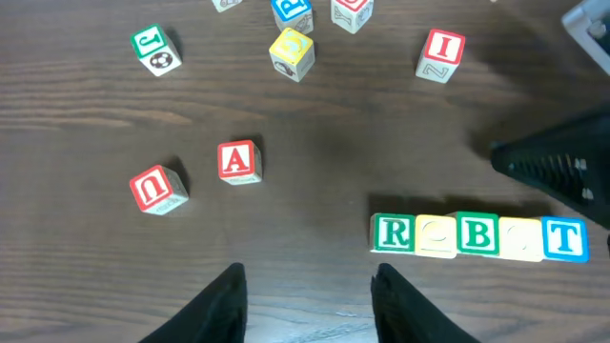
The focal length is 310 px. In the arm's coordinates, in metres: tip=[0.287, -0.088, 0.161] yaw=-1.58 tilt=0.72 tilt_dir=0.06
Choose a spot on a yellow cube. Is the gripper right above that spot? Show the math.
Yellow cube: at (292, 52)
Going straight down, the gripper lands at: (317, 263)
Offset right in the image ~ -0.023 m
Offset up in the image ~ 0.180 m
Image right, in the arm's axes = (cos(yaw), sin(yaw)) = (cos(-1.58), sin(-1.58)) = (-0.009, -1.000)
Image up, in the arm's axes = (-sin(yaw), cos(yaw)) = (1.000, -0.009)
Move = offset right * image right + offset up * image up = -0.023 * (-0.009, -1.000) + 0.180 * (1.000, -0.009) = (0.180, 0.021) m
Goal = tip + move = (0.287, -0.088) + (0.180, 0.021) = (0.467, -0.067) m
Distance to move = sqrt(0.180**2 + 0.021**2) = 0.181 m
Lined up (within 0.02 m)? 0.181 >= 0.02, so no
